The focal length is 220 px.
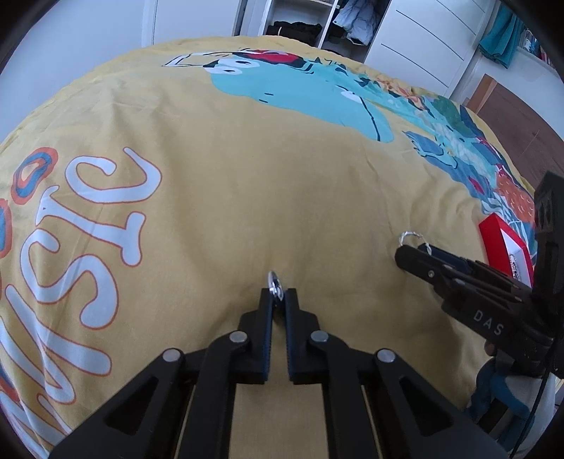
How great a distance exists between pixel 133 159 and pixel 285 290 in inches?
6.33

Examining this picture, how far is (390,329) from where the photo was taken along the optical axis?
5.01 inches

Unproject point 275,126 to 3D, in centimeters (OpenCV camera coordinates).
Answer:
(-0.4, -11.9, 21.1)

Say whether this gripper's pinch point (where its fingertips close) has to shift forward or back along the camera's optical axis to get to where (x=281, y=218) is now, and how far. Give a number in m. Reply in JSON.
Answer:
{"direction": "forward", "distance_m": 0.022}

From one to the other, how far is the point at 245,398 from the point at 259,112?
0.27 meters

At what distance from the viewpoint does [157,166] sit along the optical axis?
148 millimetres

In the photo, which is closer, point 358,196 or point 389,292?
point 389,292

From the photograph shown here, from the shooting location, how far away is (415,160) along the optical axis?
10.41 inches

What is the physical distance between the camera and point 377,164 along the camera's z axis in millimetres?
221

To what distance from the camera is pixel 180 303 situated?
0.11 meters

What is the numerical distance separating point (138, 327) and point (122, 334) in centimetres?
1.1

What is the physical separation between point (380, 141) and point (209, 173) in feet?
0.78

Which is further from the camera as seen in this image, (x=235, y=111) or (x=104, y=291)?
(x=235, y=111)

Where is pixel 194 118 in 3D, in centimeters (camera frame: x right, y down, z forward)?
(-9.0, -12.6, 19.2)

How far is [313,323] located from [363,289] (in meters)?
0.07

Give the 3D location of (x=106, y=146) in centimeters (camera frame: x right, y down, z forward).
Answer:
(-16.5, -8.7, 14.3)

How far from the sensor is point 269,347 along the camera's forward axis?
0.07 meters

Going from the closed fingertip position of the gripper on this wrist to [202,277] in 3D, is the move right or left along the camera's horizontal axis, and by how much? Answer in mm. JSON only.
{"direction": "left", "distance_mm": 44}

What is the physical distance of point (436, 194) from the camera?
23.1 cm

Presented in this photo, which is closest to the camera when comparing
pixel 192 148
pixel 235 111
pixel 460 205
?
pixel 192 148

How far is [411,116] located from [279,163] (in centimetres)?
47.6

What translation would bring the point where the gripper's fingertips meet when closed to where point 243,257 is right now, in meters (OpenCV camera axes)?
(-0.022, -0.023, 0.000)

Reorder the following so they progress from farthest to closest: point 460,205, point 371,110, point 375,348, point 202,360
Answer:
point 371,110 → point 460,205 → point 375,348 → point 202,360

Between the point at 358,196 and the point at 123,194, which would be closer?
the point at 123,194

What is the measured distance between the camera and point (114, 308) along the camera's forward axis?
9.0 centimetres

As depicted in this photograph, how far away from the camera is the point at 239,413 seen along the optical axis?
81 mm

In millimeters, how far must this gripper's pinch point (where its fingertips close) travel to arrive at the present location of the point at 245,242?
39
